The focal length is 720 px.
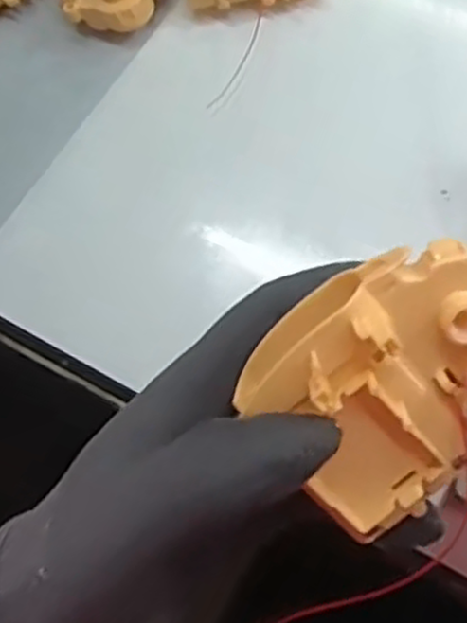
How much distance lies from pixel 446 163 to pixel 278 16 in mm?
140

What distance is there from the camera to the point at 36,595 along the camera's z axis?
222mm

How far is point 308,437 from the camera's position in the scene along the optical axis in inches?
7.73

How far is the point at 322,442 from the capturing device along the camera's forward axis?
19.7cm

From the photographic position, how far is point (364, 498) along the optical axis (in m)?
0.218

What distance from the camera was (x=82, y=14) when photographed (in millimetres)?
431

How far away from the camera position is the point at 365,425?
0.691ft

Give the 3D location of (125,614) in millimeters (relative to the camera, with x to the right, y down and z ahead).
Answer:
(-26, 79, 222)

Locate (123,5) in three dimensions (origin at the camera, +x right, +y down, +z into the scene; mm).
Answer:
(-64, -182, 421)

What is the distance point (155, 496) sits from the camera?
20.2cm

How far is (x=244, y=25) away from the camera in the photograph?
1.406 ft

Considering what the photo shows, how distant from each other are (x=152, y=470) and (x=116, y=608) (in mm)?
39

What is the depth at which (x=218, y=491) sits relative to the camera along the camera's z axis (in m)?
0.191

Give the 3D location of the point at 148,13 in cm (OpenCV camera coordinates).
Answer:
(-5.2, -18.3, 43.3)
